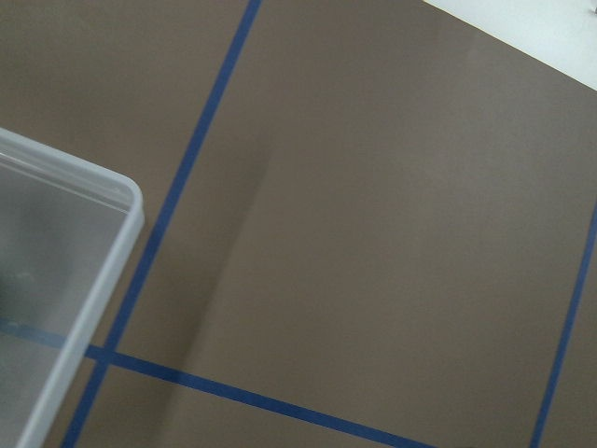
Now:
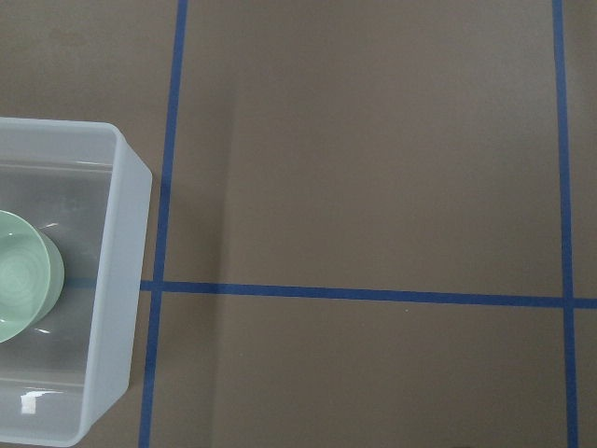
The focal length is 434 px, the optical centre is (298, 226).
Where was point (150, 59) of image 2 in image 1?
[185, 79]
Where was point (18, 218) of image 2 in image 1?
out of view
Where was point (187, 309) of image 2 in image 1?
[134, 393]
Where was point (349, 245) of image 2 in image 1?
[338, 366]
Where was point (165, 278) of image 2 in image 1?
[118, 349]
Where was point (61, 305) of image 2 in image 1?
out of view
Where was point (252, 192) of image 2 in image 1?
[253, 276]
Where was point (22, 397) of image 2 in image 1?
out of view
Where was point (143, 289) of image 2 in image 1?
[87, 356]
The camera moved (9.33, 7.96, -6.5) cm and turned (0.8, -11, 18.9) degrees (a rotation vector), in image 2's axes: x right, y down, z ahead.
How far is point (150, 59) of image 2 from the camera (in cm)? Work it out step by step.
In image 1: (185, 79)
Lens distortion: small
Corrected for the turn = (185, 79) rotated by (-0.8, 11, -18.9) degrees = (231, 121)
Disparity in x = 231 - 150 = 81 px
Pixels from centre = 231 - 298 = -67 px
Depth = (focal length · move right - pixels from centre · move ahead) / disparity = (434 · 9.33 - (-67) · (-6.5)) / 81 = (4049.22 - 435.5) / 81 = 3613.72 / 81 = 44.6 cm
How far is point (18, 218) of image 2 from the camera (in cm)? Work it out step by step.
In image 1: out of view, so can't triangulate
Depth ≈ 38.6 cm
